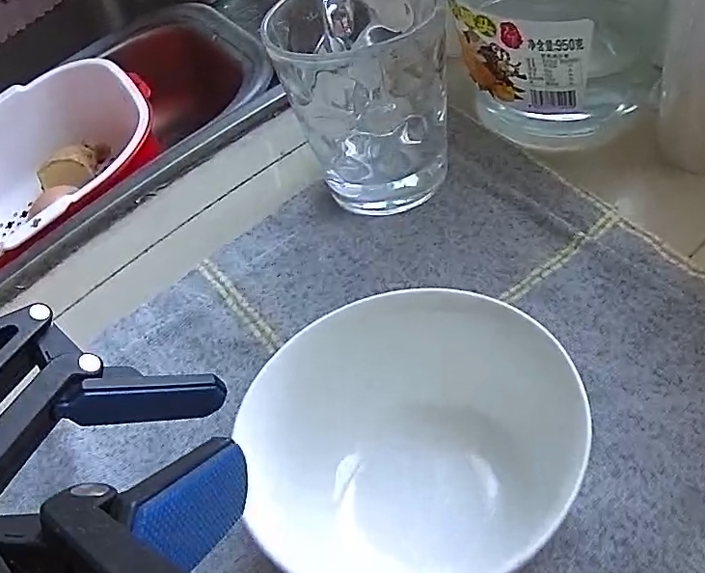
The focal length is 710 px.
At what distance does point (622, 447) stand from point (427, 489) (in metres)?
0.072

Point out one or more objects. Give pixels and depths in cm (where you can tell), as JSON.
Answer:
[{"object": "glass mug", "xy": [361, 95]}, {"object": "sink", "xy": [63, 43]}, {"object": "lidded jar", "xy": [554, 9], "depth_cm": 29.2}]

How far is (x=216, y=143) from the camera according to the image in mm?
409

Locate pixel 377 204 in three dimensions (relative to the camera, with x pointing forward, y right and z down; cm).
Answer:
(33.9, 1.2, -3.8)

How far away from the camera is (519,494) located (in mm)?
231

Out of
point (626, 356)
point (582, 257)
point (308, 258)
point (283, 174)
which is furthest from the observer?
point (283, 174)

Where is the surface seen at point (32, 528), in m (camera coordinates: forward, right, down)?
(0.086, -0.044, 0.032)

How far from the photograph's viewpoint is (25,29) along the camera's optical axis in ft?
2.716

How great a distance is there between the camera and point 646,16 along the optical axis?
0.974 feet

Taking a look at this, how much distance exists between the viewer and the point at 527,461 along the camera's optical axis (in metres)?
0.232

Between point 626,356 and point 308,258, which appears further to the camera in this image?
point 308,258

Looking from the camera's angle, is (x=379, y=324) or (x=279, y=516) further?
(x=379, y=324)

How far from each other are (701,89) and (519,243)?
11.3 cm

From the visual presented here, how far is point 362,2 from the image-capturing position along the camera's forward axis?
32.4cm

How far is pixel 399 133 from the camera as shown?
0.308m

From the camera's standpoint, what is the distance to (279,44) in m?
0.297

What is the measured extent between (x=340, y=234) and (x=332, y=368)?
0.350 feet

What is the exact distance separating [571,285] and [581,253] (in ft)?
0.059
